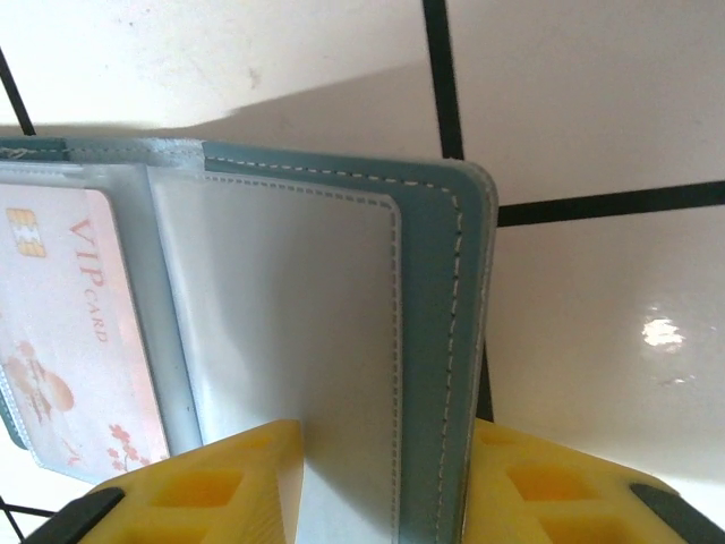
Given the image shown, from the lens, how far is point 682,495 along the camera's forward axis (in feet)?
0.297

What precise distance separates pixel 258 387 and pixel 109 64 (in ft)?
0.250

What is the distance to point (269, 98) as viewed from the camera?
0.283ft

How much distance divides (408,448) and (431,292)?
3.2 centimetres

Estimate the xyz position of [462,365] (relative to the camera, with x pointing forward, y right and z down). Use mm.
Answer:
(77, 17, 15)

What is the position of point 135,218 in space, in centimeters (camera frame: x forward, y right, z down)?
(9.5, -4.8, -1.2)

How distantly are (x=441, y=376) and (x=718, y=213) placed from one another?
0.052 meters

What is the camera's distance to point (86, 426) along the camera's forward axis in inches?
4.84

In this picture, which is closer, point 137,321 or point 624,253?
point 624,253

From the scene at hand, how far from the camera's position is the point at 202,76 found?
3.49 inches

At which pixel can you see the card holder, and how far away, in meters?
(431, 283), 0.074 meters

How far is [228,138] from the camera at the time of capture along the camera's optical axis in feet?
0.302

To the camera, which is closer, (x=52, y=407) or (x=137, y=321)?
(x=137, y=321)

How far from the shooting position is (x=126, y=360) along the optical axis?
106mm

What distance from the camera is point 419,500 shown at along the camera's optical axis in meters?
0.089

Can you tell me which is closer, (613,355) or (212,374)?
(613,355)

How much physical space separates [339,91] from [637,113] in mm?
49

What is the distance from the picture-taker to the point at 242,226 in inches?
3.42
